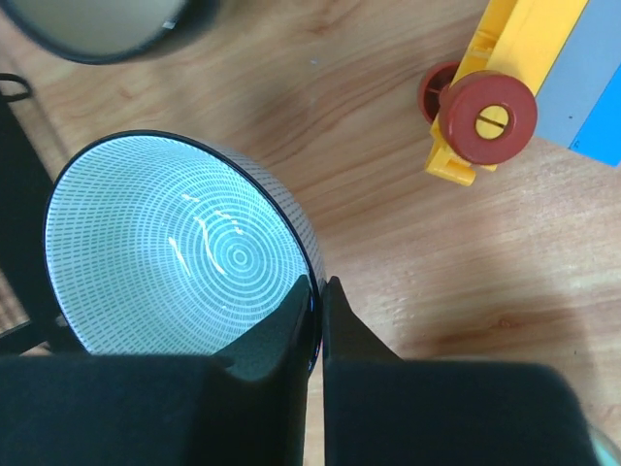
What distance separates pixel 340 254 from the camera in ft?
0.726

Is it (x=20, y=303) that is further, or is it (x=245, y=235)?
(x=20, y=303)

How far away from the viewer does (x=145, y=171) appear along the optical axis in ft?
0.507

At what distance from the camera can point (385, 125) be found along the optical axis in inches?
7.51

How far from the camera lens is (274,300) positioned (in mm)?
168

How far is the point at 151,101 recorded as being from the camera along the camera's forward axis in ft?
0.785

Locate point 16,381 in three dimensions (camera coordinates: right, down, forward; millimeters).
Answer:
(-23, 12, 34)

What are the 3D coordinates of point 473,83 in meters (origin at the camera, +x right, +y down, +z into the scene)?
(0.047, -0.043, 0.116)

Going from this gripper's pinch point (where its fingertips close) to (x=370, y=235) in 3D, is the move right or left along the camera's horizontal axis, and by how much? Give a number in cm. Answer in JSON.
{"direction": "right", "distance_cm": 2.7}

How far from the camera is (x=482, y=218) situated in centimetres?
18.6

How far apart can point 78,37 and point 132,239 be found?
0.080 metres

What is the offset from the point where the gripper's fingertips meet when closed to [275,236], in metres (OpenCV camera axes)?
(-0.017, -0.017, 0.013)

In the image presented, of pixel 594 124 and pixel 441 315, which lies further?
pixel 441 315

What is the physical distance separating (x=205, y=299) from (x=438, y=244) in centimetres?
11.0

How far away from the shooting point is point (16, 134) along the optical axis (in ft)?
0.822

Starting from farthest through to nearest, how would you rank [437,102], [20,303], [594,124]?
[20,303] → [437,102] → [594,124]

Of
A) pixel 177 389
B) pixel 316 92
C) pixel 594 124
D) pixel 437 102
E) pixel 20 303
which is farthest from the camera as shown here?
pixel 20 303

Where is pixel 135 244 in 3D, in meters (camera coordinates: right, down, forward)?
(-0.070, 0.004, 0.172)

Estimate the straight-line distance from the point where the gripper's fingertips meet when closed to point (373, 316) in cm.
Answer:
8.6

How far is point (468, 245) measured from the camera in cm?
19.2

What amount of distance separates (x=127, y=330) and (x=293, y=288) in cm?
8.0

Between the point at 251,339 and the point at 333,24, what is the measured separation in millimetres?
153

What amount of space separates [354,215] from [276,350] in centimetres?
13.6

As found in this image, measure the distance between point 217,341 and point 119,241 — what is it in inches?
2.19

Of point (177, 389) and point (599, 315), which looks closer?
point (177, 389)

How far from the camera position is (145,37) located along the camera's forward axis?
150 millimetres

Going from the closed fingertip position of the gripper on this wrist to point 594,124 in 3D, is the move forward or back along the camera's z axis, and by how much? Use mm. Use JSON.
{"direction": "back", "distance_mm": 20}
